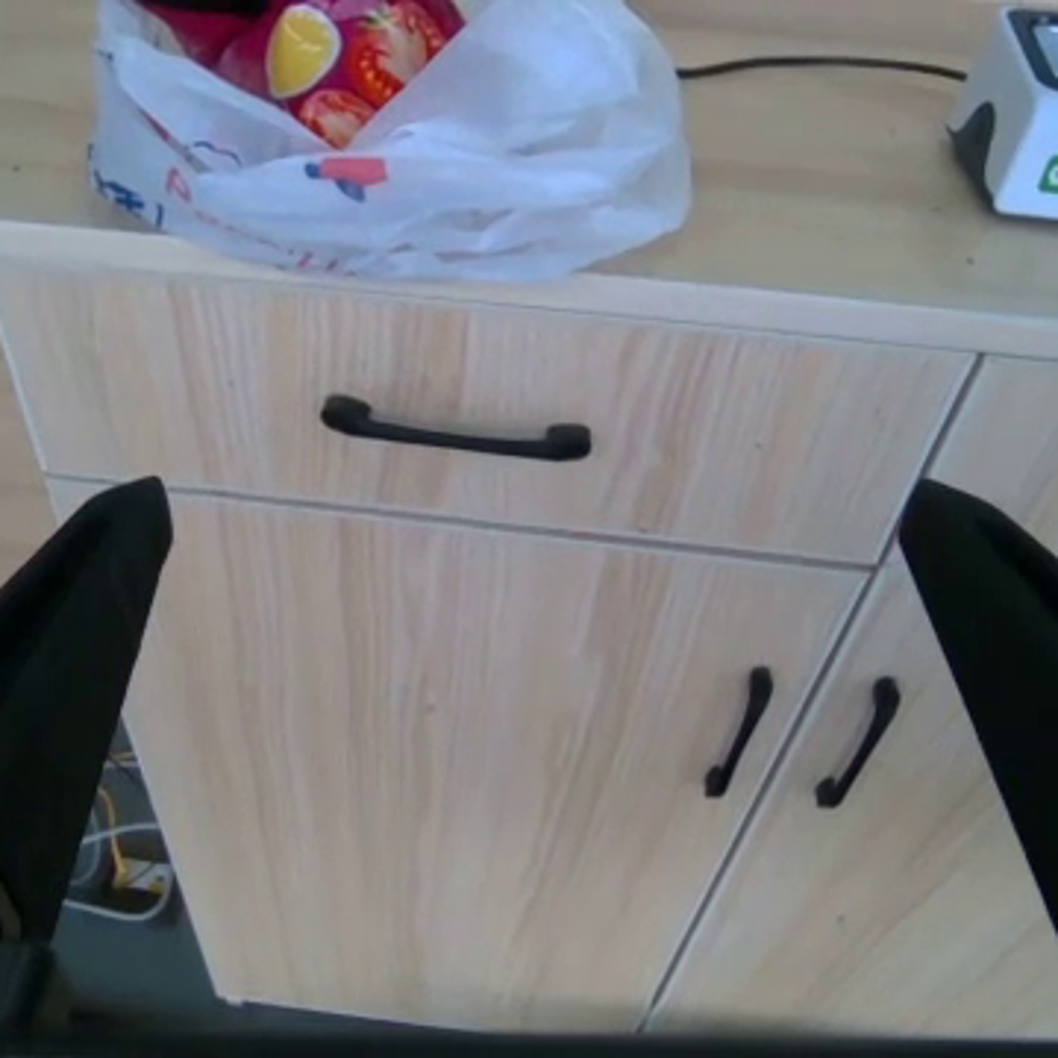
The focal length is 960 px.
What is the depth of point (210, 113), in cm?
36.8
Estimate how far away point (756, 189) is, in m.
0.477
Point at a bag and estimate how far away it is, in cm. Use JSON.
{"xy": [509, 177], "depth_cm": 36.3}
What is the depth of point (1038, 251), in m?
0.449
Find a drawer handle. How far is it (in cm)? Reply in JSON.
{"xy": [562, 445], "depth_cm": 45.9}
